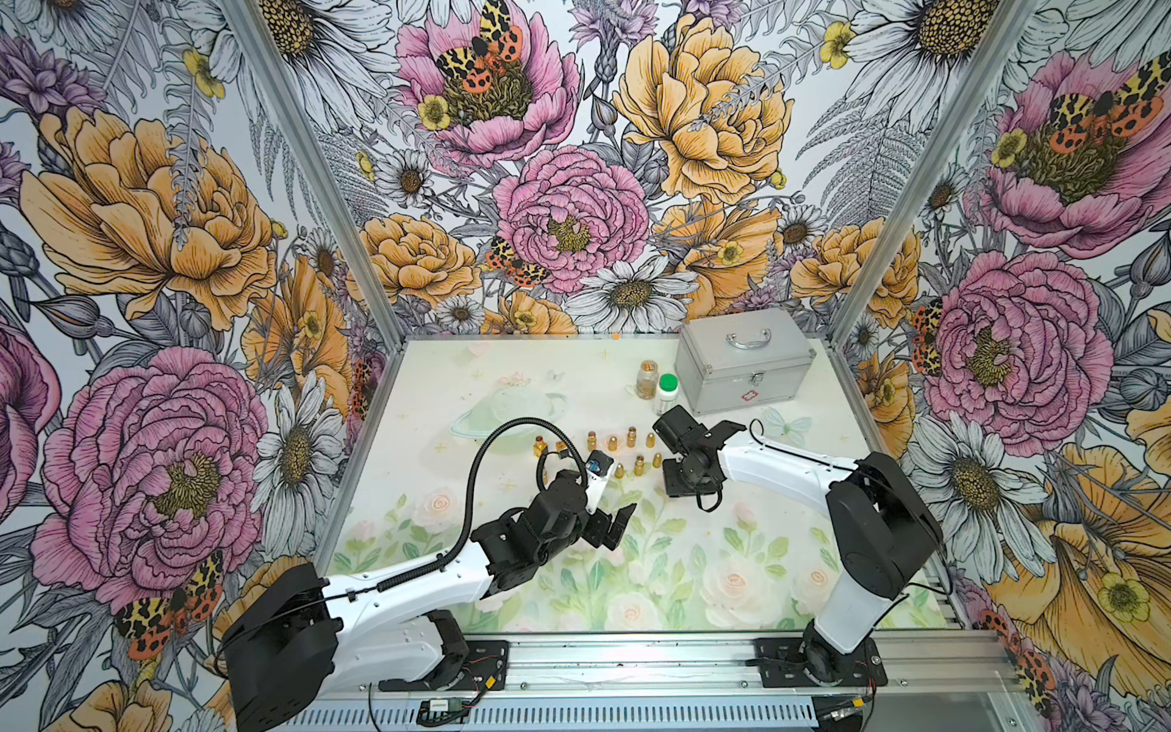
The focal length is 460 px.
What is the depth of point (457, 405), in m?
1.10
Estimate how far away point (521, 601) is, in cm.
82.0
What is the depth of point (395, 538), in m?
0.90
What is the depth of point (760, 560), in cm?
87.1
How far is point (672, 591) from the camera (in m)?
0.84
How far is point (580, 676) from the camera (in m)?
0.75
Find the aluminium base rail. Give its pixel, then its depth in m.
(569, 686), 0.739 m
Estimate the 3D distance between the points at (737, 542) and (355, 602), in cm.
67.1
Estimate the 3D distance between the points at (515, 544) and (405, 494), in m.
0.44
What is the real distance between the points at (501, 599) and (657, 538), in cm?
30.9
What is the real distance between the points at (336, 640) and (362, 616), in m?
0.03
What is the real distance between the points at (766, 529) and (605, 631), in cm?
36.2
